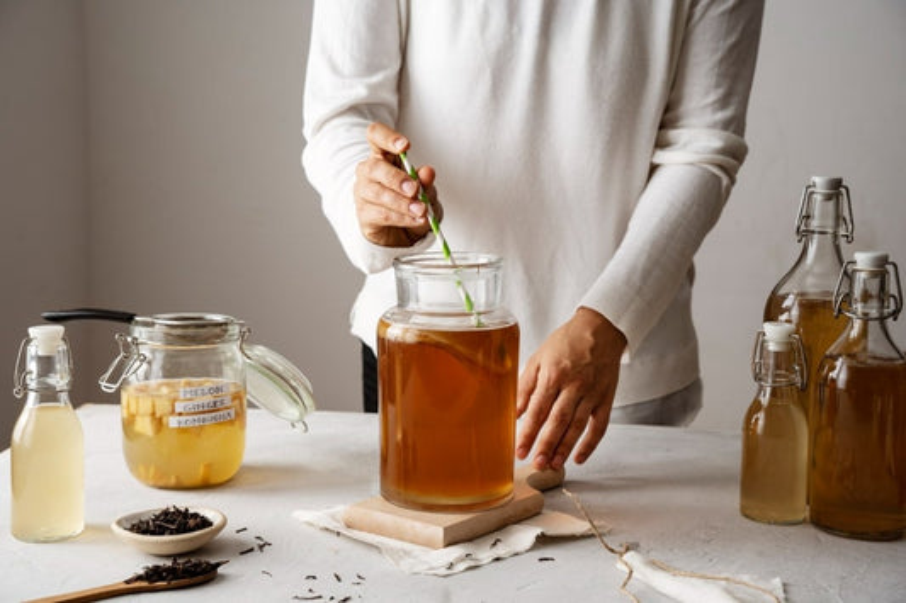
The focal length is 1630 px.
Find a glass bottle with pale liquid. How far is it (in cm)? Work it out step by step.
Position in the image: (860, 413)
Edge pixels: (857, 535), (871, 253)
Size in the image = √((871 − 857)² + (535 − 253)²) = 282 px
Actual size ≈ 26.5 cm
Distance = focal length × actual size / size in the image = 1630 × 26.5 / 282 = 153.2 cm
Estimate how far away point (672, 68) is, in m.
2.082
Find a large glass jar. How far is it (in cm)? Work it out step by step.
Position in the image: (449, 386)
Edge pixels: (446, 508), (459, 253)
Size in the image = √((459 − 446)² + (508 − 253)²) = 255 px
Actual size ≈ 24.3 cm
Distance = focal length × actual size / size in the image = 1630 × 24.3 / 255 = 155.3 cm
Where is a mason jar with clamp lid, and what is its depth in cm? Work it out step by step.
Position in the image: (196, 396)
Edge pixels: (123, 420), (293, 366)
Size in the image = √((293 − 123)² + (420 − 366)²) = 178 px
Actual size ≈ 18.5 cm
Distance = focal length × actual size / size in the image = 1630 × 18.5 / 178 = 169.4 cm
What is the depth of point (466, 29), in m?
2.071
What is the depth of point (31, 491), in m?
1.531
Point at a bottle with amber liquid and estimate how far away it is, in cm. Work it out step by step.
Position in the image: (815, 274)
Edge pixels: (806, 417), (826, 179)
Size in the image = √((826 − 806)² + (417 − 179)²) = 239 px
Actual size ≈ 24.7 cm
Distance = focal length × actual size / size in the image = 1630 × 24.7 / 239 = 168.5 cm
